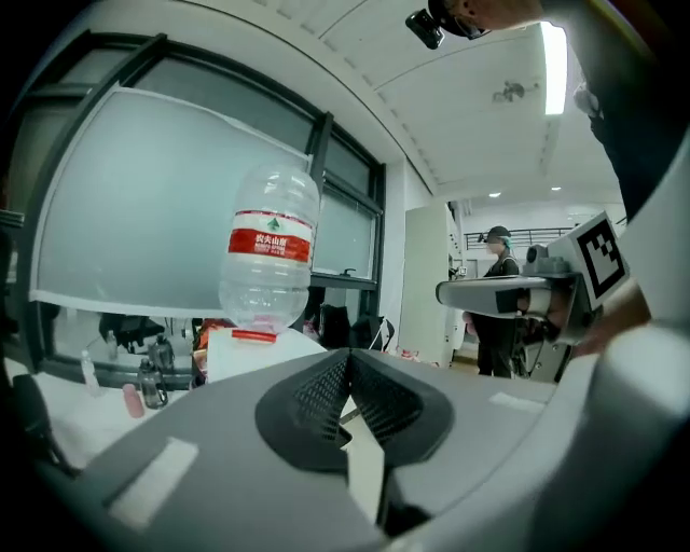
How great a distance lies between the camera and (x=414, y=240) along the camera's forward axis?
4.777 ft

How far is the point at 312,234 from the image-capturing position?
0.41m

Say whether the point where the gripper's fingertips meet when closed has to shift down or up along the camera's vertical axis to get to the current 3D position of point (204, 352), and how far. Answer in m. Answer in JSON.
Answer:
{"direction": "down", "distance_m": 0.288}

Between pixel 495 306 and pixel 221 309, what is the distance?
1.06 metres

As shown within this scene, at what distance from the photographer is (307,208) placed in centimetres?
37.6

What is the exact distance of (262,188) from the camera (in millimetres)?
319

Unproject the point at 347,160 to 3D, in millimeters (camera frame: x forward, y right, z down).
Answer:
(1545, 14, -1230)

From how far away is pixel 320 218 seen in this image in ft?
3.98

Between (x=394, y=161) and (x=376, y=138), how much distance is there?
1.305 ft

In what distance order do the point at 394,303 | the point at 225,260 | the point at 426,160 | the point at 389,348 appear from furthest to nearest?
the point at 426,160, the point at 394,303, the point at 389,348, the point at 225,260

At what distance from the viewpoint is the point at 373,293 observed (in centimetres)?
164.4

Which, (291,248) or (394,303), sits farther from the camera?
(394,303)

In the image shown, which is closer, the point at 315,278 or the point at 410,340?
the point at 315,278

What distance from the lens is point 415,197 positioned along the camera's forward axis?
1810 mm

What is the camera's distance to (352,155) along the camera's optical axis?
1.59 m

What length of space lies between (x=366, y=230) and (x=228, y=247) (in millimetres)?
1447

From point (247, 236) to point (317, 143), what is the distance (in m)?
1.23

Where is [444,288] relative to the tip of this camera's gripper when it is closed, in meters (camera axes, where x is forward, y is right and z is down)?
(0.045, 0.095, -0.039)

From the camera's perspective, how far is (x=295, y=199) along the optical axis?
350 millimetres

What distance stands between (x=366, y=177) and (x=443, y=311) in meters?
1.67

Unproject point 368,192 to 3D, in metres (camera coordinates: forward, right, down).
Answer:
(1.791, 0.256, -0.964)

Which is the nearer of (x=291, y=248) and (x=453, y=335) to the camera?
(x=291, y=248)

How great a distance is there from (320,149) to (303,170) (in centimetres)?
21.9

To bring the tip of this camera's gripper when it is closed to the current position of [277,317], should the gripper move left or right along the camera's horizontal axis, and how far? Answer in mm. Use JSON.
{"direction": "left", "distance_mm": 163}

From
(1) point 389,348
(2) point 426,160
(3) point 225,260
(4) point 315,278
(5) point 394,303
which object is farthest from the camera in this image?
(2) point 426,160

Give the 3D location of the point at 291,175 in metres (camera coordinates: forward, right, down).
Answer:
(0.345, -0.131, -0.238)

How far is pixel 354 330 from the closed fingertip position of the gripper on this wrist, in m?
1.22
